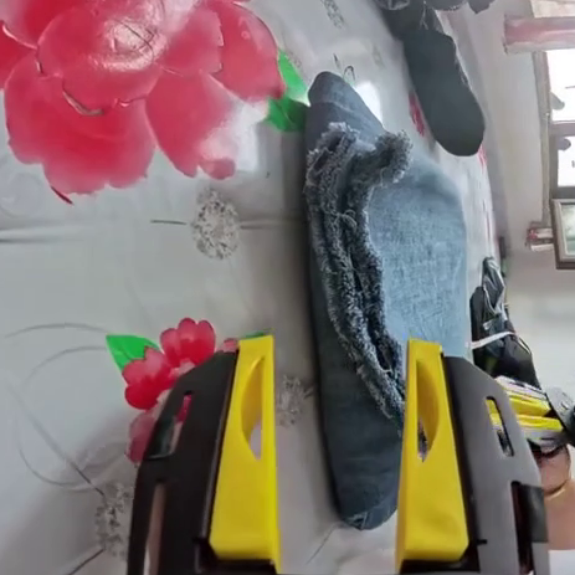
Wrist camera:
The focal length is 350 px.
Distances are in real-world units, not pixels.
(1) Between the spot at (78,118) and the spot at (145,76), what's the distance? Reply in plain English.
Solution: 4.3 cm or so.
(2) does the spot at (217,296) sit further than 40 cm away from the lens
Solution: no
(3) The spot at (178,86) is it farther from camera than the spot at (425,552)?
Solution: yes
